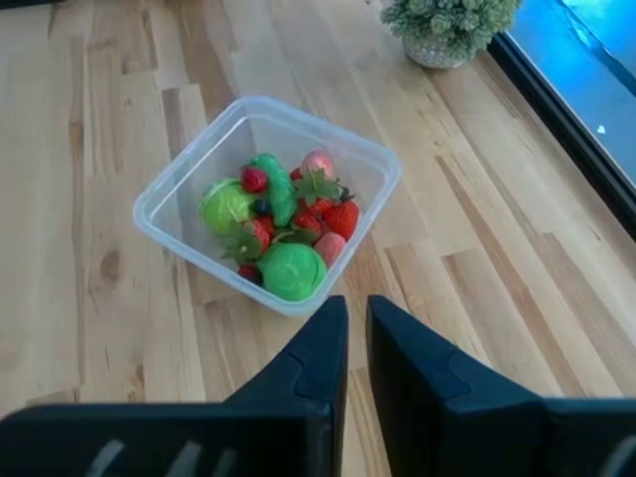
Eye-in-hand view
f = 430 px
Tell me the distance between the produce @ (284, 227) and the spot at pixel (555, 24). (in m) Use a full sentence. Answer: The direct distance between the produce @ (284, 227) and the spot at pixel (555, 24) works out to 2.295 metres.
Where along the depth axis is the produce @ (284, 227), counting from the camera? (in m) Use a full sentence. Answer: From the viewpoint of this photo, the produce @ (284, 227) is 0.389 metres away.
please estimate depth for the spot at pixel (294, 137)
(in m) Use a full sentence. Answer: The distance between the lens and the spot at pixel (294, 137) is 0.418 metres.
Compared to the spot at pixel (101, 346), how much farther from the lens is the spot at pixel (107, 134)? (in m) Use a full sentence. Answer: Measured from the camera, the spot at pixel (107, 134) sits behind the spot at pixel (101, 346) by 0.127 metres.
Along the optical axis, what's the offset from the spot at pixel (35, 194) to the spot at pixel (611, 49)? (in m) Use a full sentence. Answer: How much farther the spot at pixel (611, 49) is than the spot at pixel (35, 194) from the camera: 1.576 metres.
the depth at the spot at pixel (555, 24)? (in m) Use a full sentence. Answer: The spot at pixel (555, 24) has a depth from the camera of 2.073 metres.
